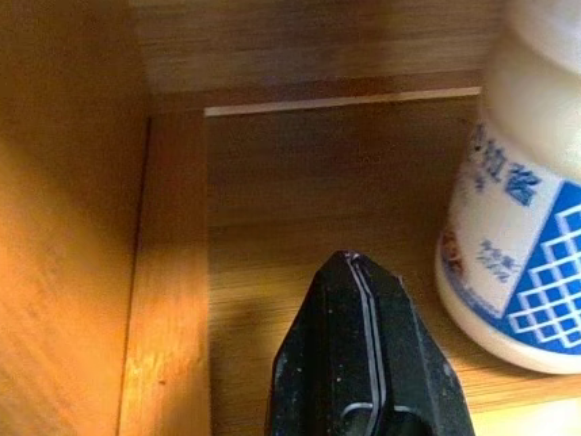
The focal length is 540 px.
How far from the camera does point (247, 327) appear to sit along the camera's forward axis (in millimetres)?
143

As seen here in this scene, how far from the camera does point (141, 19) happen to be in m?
0.213

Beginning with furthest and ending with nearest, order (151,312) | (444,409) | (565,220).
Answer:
(151,312), (565,220), (444,409)

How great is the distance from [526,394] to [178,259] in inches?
3.97

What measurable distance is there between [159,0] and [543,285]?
6.83 inches

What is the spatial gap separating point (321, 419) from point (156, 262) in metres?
0.102

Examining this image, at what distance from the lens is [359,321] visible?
0.079 m

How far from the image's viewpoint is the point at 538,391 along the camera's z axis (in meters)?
0.121

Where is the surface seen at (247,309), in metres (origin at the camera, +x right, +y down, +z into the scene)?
(-0.012, 0.025, 0.147)

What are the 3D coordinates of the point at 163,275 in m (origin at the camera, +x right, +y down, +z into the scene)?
(-0.036, 0.017, 0.155)

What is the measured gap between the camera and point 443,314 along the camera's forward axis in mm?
132

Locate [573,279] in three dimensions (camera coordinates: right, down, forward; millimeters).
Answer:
(61, 13, 111)

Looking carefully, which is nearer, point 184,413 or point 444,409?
point 444,409

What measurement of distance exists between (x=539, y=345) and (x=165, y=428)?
91 mm

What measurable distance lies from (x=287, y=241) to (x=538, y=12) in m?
0.096

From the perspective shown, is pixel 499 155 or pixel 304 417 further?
pixel 499 155

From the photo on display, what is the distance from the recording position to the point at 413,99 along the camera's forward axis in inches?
9.43

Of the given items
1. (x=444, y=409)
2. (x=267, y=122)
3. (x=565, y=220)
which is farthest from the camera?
(x=267, y=122)

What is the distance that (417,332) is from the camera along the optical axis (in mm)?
80

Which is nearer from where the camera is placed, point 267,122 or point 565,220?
point 565,220

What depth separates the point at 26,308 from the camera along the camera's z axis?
3.44 inches

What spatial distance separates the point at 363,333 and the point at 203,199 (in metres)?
0.113

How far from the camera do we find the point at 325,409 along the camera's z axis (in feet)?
0.221
